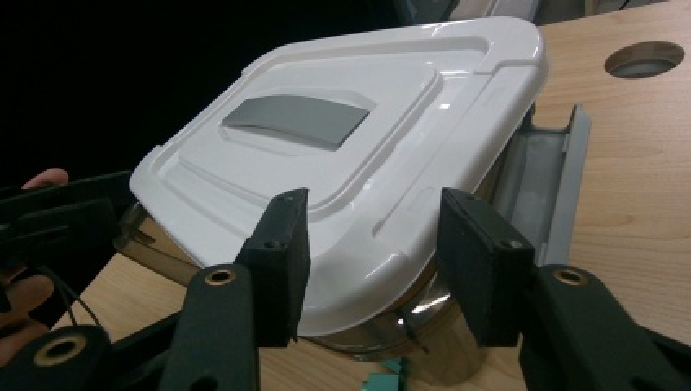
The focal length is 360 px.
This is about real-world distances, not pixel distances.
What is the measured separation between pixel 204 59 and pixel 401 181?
3.545ft

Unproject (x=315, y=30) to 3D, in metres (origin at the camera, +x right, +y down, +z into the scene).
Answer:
(-0.119, -0.680, 1.452)

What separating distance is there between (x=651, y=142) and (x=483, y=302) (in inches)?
10.06

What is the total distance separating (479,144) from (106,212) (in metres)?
0.189

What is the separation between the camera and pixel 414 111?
5.86 inches

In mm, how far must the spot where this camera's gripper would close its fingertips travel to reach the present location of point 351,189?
21

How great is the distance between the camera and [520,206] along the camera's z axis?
130 mm

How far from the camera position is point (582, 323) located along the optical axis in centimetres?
5.4

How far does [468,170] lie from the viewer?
110mm

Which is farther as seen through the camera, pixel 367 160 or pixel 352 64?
pixel 352 64

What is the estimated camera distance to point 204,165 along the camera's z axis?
202 mm

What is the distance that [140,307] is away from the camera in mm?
388

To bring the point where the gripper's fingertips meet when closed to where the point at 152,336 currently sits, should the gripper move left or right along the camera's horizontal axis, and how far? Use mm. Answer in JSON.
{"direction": "left", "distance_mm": 40}

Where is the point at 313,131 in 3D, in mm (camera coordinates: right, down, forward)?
(-15, -31, 169)

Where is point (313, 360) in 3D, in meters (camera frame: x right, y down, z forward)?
(-0.022, 0.118, 0.251)

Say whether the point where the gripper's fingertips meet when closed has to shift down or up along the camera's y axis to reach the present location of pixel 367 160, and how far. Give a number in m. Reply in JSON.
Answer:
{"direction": "up", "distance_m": 0.020}

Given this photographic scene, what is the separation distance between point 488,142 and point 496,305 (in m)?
0.060

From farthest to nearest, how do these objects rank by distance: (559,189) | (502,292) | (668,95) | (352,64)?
1. (668,95)
2. (352,64)
3. (559,189)
4. (502,292)

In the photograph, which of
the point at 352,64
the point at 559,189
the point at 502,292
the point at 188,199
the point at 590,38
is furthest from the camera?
the point at 590,38

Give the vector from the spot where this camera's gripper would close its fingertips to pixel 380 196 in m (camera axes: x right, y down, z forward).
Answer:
(0.003, -0.006, 0.003)

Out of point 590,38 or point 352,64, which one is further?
point 590,38

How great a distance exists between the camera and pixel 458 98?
136 mm

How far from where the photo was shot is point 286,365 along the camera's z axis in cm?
25.9

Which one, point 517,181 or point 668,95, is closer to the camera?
point 517,181

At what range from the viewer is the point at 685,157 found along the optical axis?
0.737ft

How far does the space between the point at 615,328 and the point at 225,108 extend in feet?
0.794

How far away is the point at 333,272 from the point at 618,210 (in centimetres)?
21.6
